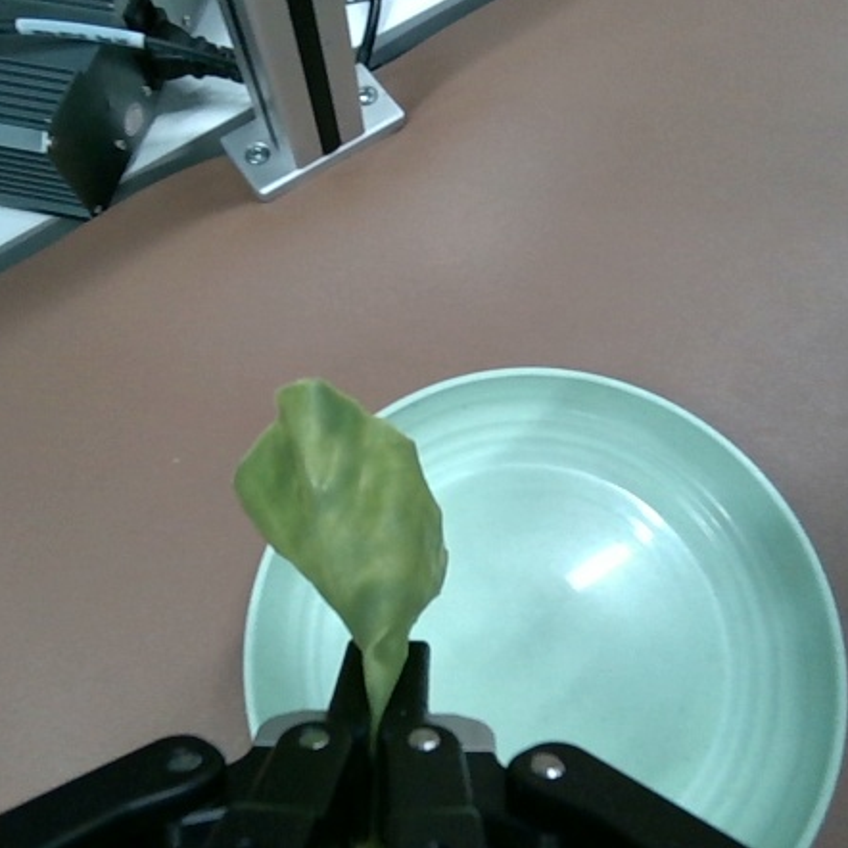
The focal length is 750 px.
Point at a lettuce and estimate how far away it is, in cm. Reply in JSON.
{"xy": [346, 524], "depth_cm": 13.7}
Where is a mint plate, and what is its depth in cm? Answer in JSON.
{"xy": [639, 611], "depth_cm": 26.3}
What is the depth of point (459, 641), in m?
0.26
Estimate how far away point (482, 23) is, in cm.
37.2
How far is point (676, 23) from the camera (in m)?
0.37
